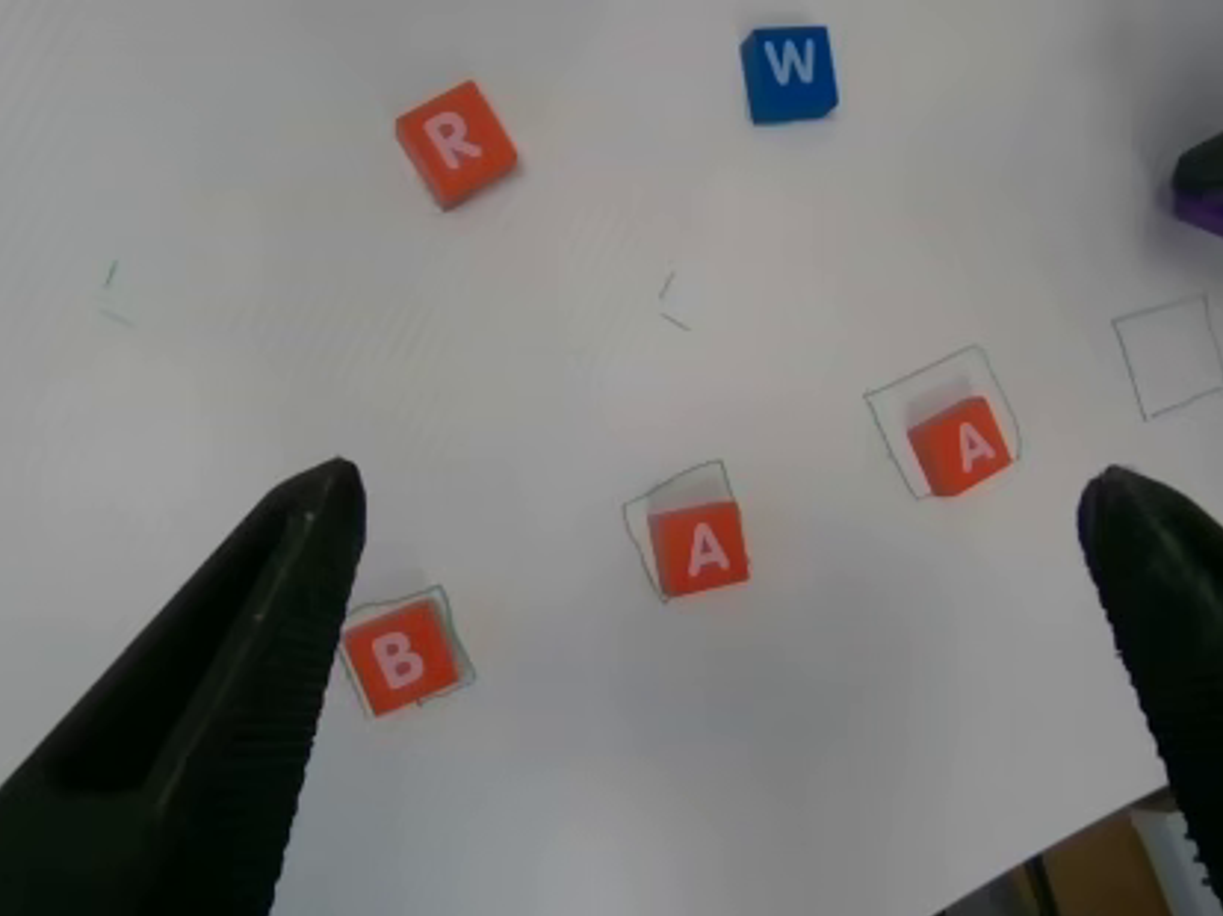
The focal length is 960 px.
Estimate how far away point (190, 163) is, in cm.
30.7
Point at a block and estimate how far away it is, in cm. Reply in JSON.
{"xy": [453, 134], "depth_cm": 31.3}
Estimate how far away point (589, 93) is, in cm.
34.2
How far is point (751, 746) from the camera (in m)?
0.362
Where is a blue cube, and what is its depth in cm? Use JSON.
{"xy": [787, 48], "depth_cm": 34.4}
